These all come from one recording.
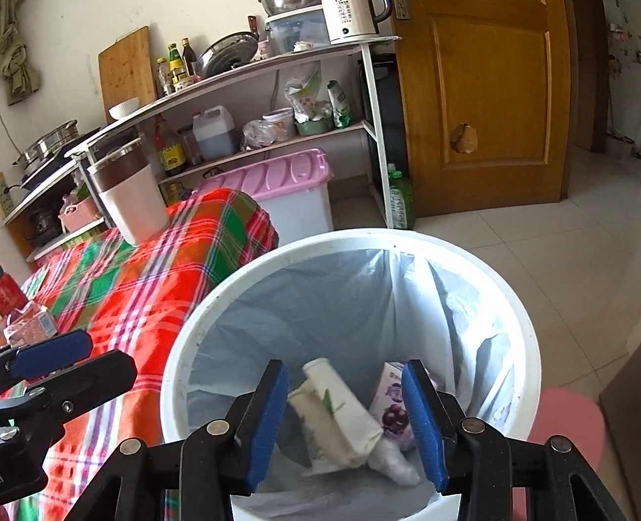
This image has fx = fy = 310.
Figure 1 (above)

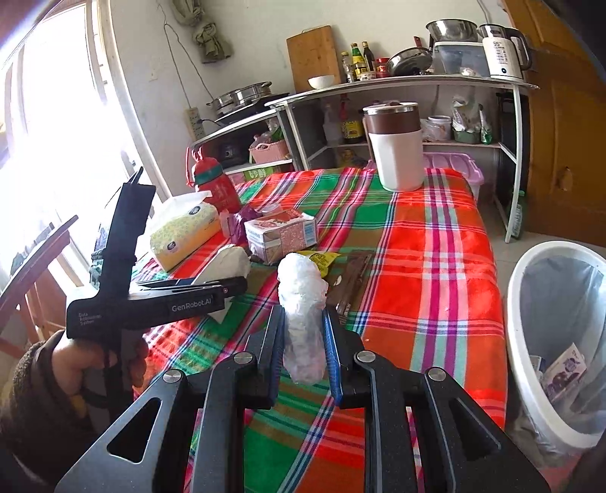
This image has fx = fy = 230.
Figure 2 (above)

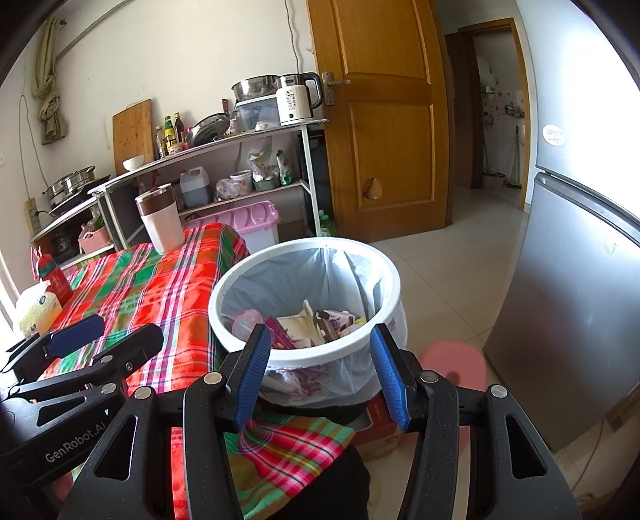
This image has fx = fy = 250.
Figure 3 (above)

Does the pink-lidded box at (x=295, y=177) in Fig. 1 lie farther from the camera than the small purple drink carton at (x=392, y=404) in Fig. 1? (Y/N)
Y
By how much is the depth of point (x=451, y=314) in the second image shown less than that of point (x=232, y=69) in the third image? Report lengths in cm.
86.9 cm
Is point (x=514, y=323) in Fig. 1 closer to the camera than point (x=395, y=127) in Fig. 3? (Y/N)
Y
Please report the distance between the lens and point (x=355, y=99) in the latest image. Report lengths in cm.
about 99.6 cm
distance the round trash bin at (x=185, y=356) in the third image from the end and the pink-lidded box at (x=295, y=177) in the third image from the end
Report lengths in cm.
about 83.1 cm
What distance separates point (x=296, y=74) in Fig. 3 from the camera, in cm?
about 79.5 cm
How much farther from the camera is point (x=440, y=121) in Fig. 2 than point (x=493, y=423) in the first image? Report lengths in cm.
69.9 cm
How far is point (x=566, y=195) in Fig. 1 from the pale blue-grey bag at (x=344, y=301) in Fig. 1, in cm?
about 152.6 cm
